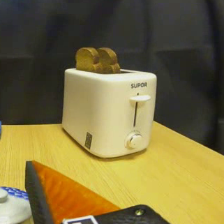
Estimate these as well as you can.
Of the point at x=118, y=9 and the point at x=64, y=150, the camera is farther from the point at x=118, y=9.
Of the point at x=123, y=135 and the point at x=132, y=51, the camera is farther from the point at x=132, y=51.
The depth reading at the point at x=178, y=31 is 0.66 meters.
